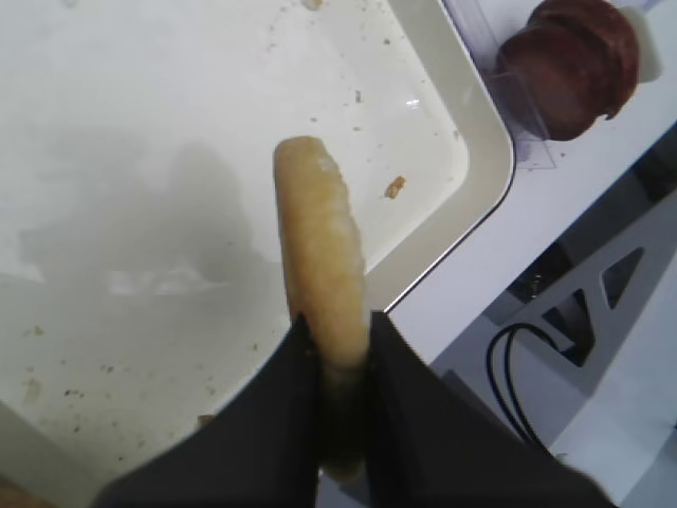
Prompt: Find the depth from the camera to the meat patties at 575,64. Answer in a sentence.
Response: The distance between the lens and the meat patties at 575,64 is 22.4 cm.

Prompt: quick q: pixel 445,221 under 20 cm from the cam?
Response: Nope

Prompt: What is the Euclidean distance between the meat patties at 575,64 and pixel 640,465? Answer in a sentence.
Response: The meat patties at 575,64 and pixel 640,465 sit about 44.0 cm from each other.

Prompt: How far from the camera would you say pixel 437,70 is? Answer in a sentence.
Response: Measured from the camera, pixel 437,70 is 25.4 cm away.

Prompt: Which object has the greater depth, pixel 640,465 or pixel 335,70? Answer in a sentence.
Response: From the camera's viewpoint, the farther of pixel 640,465 and pixel 335,70 is pixel 640,465.

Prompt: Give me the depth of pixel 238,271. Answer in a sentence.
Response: Seen from the camera, pixel 238,271 lies at a depth of 23.6 cm.

